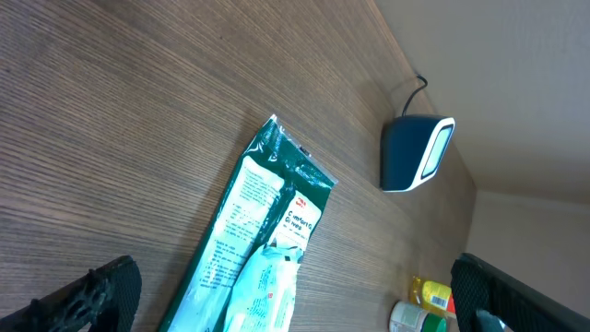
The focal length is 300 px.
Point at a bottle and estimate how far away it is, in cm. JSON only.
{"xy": [412, 319], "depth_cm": 53.6}
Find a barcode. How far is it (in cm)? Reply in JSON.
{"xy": [439, 302], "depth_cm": 58.5}
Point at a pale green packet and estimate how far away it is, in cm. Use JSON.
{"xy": [279, 184], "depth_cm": 29.4}
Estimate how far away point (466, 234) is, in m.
0.945
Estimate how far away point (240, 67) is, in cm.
26.4
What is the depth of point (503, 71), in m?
0.479
